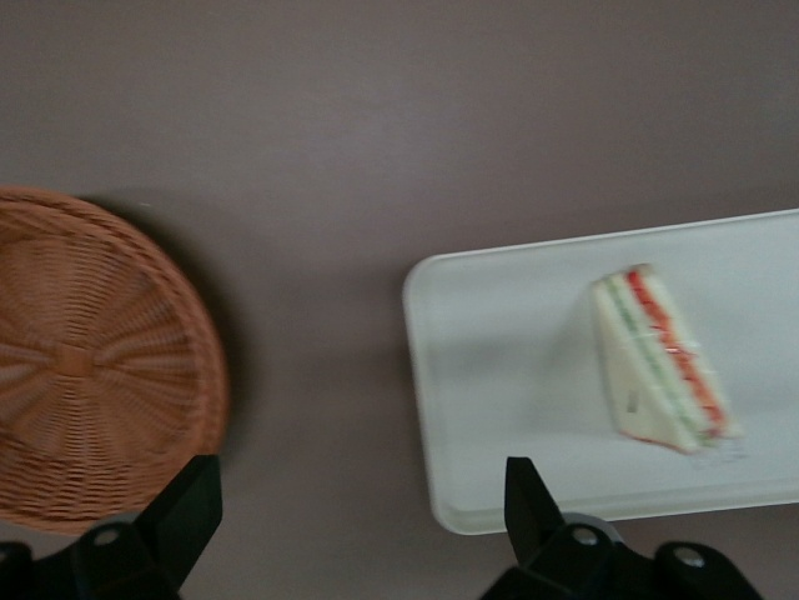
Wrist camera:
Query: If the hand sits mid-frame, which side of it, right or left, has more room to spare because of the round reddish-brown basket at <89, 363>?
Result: right
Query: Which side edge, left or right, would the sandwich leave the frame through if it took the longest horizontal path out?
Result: left
